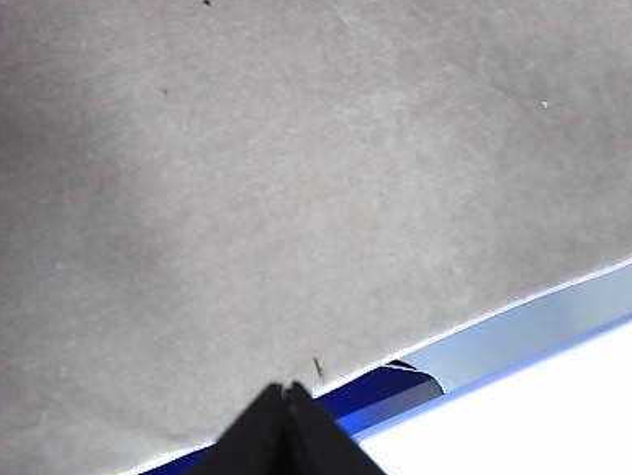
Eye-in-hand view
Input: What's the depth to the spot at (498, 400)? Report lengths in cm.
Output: approximately 36.1 centimeters
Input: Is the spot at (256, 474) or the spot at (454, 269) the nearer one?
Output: the spot at (256, 474)
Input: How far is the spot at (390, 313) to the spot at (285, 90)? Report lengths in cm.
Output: approximately 11.4 centimeters
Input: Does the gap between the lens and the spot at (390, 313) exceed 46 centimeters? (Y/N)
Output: N
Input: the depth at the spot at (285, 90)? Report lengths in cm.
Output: approximately 34.8 centimeters
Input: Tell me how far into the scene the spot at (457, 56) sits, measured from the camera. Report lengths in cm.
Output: approximately 38.5 centimeters
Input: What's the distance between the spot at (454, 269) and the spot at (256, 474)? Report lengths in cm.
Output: approximately 27.4 centimeters
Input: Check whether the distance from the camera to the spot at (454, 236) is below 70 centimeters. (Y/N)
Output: Y
